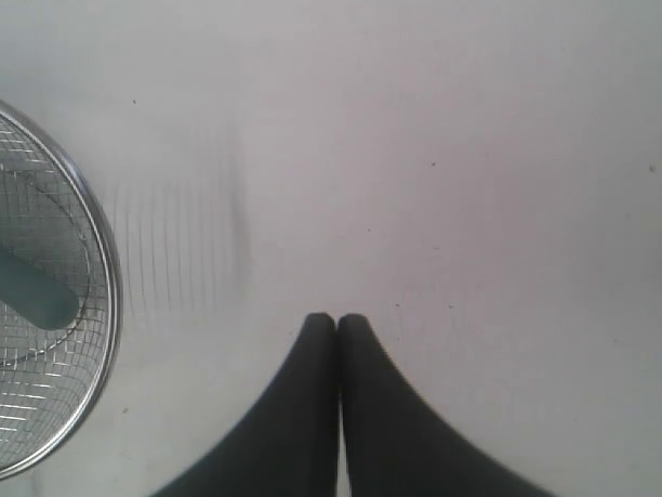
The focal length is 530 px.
Please tell me the depth of point (66, 486) as seen from the camera. Measure in centimeters. No need to be exact. Reply in plain English.
Point (66, 486) appears at a camera distance of 32 centimetres.
Where along the depth axis is point (287, 10), counting from the camera in centimeters? No need to be exact. Reply in plain English.
The depth of point (287, 10) is 26 centimetres.
Is point (304, 190) at a shallower depth than point (380, 409)?
no
Determine whether point (460, 478) or point (213, 114) is closer to the camera. Reply in plain English.
Comparing point (460, 478) with point (213, 114), the nearer to the camera is point (460, 478).
is point (387, 131) closer than 60 centimetres to the camera
yes
